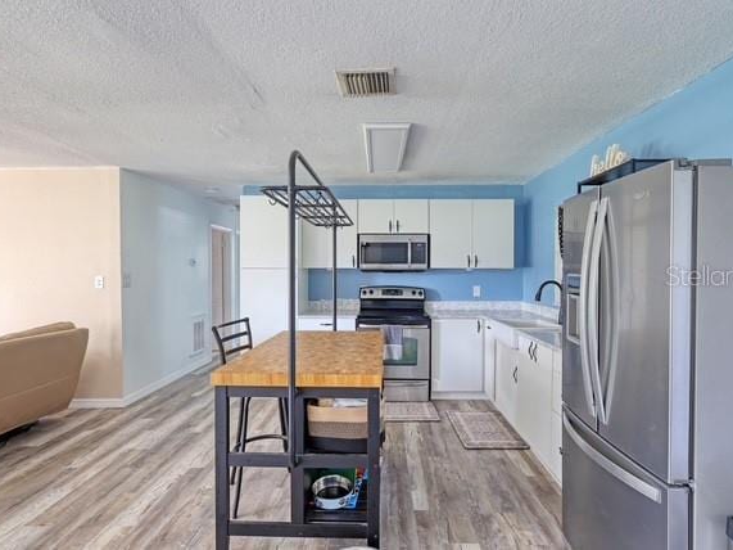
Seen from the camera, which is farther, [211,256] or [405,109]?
[211,256]

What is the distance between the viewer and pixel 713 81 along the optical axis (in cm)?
195

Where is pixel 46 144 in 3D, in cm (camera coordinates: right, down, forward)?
(-249, -102, 330)

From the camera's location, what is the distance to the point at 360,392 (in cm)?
165

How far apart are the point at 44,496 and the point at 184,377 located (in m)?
2.64

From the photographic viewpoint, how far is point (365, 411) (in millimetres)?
1705

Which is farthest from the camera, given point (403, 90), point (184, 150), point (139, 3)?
point (184, 150)

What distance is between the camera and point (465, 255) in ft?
14.7

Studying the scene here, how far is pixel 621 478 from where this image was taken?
1443 mm

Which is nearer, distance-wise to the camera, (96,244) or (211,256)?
(96,244)

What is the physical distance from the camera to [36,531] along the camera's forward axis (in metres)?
2.17

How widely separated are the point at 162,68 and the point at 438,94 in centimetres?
141

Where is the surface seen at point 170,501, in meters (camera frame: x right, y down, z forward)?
(-1.13, 1.30, 2.42)

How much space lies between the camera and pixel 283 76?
211cm

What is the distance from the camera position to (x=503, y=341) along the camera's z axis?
359cm

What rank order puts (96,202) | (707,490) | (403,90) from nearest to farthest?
1. (707,490)
2. (403,90)
3. (96,202)

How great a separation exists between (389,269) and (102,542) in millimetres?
3223

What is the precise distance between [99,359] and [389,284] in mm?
3035

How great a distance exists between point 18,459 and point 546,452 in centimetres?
364

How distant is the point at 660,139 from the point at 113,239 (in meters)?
4.49

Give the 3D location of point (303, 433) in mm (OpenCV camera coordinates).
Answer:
(-256, 648, 1704)

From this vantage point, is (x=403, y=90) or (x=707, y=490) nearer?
(x=707, y=490)

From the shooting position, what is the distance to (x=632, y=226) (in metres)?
1.40
